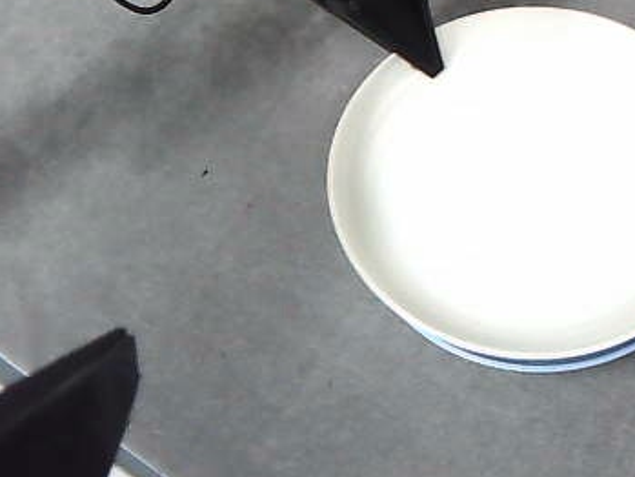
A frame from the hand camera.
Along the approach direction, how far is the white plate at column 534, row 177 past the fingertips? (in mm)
Approximately 312 millimeters
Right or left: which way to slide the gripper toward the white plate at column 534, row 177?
Right
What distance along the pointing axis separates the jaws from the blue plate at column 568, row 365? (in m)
Approximately 0.23 meters
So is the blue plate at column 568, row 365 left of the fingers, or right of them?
Right
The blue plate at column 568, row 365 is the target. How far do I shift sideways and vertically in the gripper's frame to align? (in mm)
Right 63 millimeters, then down 164 millimeters
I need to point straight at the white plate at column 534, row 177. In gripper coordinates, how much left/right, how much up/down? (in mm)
Right 53 millimeters, then down 102 millimeters
